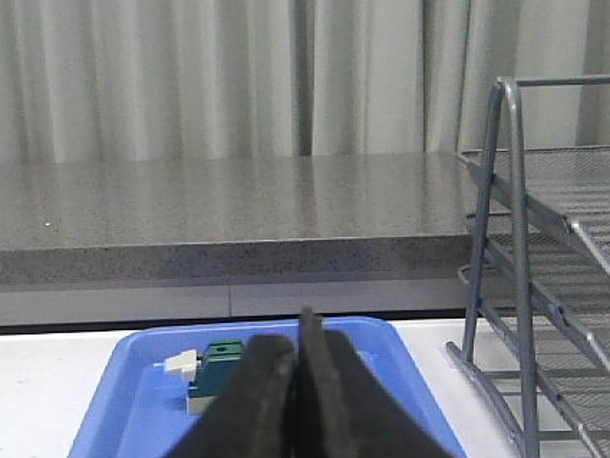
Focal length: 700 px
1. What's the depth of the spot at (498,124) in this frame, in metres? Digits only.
0.53
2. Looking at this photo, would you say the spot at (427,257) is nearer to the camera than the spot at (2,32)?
Yes
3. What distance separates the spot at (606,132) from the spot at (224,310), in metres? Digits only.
0.94
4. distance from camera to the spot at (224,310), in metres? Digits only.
0.77
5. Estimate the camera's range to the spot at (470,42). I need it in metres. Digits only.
1.27
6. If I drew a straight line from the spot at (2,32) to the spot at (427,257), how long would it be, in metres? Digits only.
0.94
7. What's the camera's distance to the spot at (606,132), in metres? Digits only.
1.38
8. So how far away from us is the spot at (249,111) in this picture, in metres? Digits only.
1.31
